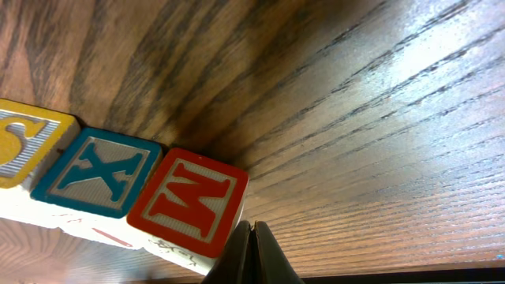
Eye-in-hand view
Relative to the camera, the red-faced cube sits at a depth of 0.08 meters.
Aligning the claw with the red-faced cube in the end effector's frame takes 0.02 meters to the left and 0.02 meters up.
